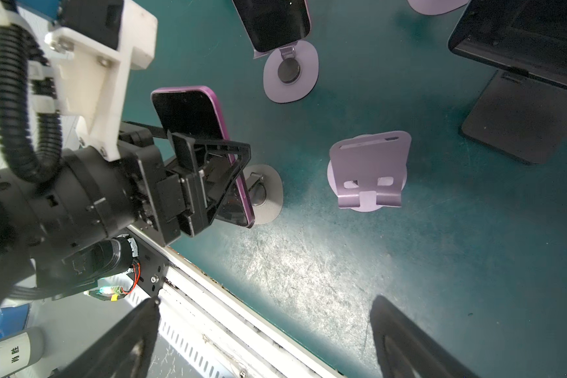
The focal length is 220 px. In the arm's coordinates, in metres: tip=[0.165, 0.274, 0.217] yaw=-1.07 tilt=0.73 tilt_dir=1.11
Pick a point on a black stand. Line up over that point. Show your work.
Black stand: at (515, 119)
Going straight down, the gripper lands at: (337, 243)
Gap right in the picture ~ 0.169 m
Gap up in the picture ~ 0.117 m
Picture right, in the arm's axes = (cos(yaw), sin(yaw)) = (cos(-1.07), sin(-1.07)) = (0.480, -0.877)
Picture up, in the arm's axes = (-sin(yaw), cos(yaw)) = (0.877, 0.480)
Move = gap right * picture right + gap up * picture up = 0.169 * (0.480, -0.877) + 0.117 * (0.877, 0.480) = (0.184, -0.092) m
Goal = tip + move = (0.165, 0.274) + (0.184, -0.092) = (0.349, 0.182) m
Distance to move = sqrt(0.184**2 + (-0.092)**2) = 0.206 m
Lined up already (within 0.02 m)? 0.206 >= 0.02, so no
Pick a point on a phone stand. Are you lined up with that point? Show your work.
Phone stand: at (291, 66)
Going straight down, the gripper lands at: (337, 243)
Gap right in the picture ~ -0.050 m
Gap up in the picture ~ 0.227 m
Picture right, in the arm's axes = (cos(yaw), sin(yaw)) = (cos(-1.07), sin(-1.07)) = (0.480, -0.877)
Picture up, in the arm's axes = (-sin(yaw), cos(yaw)) = (0.877, 0.480)
Move = gap right * picture right + gap up * picture up = -0.050 * (0.480, -0.877) + 0.227 * (0.877, 0.480) = (0.175, 0.153) m
Goal = tip + move = (0.165, 0.274) + (0.175, 0.153) = (0.340, 0.427) m
Distance to move = sqrt(0.175**2 + 0.153**2) = 0.232 m
Lined up (within 0.02 m)? 0.232 >= 0.02, so no
